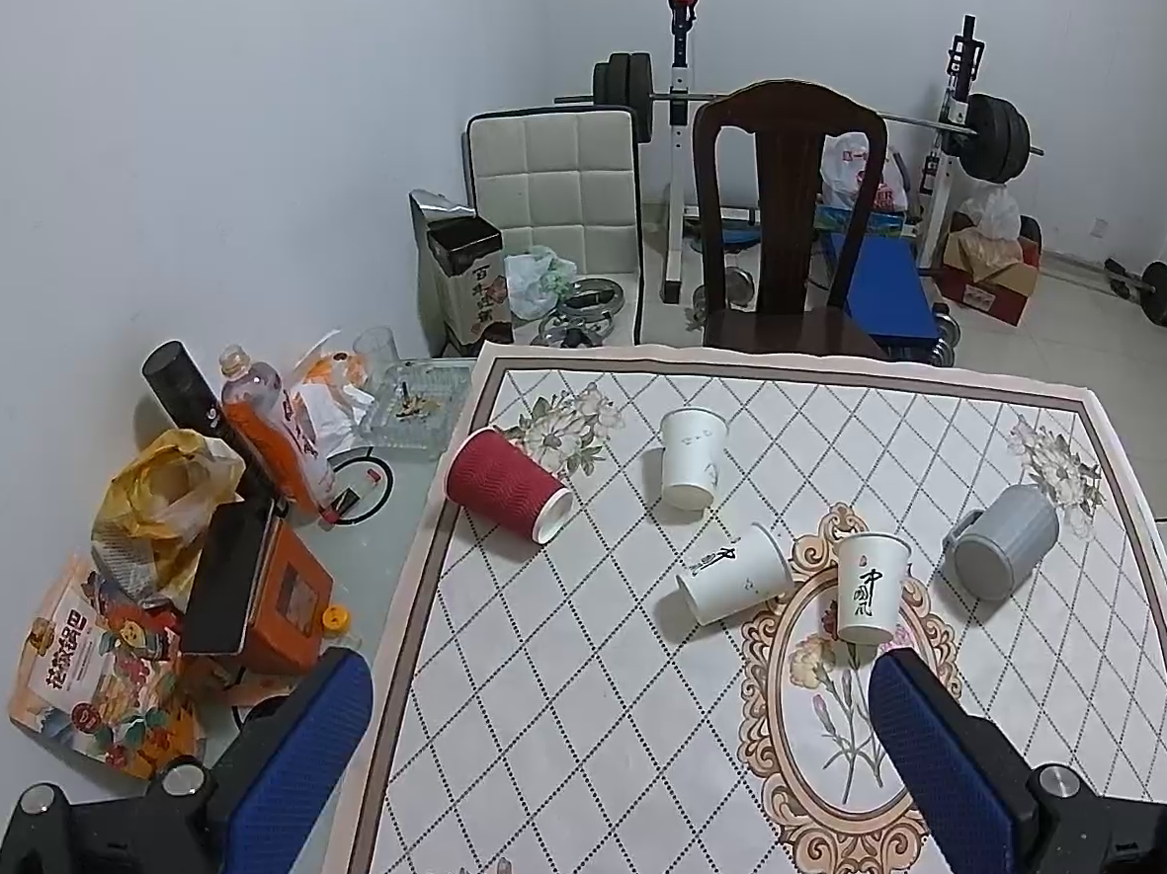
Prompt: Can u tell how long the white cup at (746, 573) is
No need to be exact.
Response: Best guess, 9 centimeters.

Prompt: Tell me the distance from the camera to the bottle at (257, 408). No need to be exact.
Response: Depth: 52 centimeters.

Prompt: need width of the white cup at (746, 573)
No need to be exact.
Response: 6 centimeters

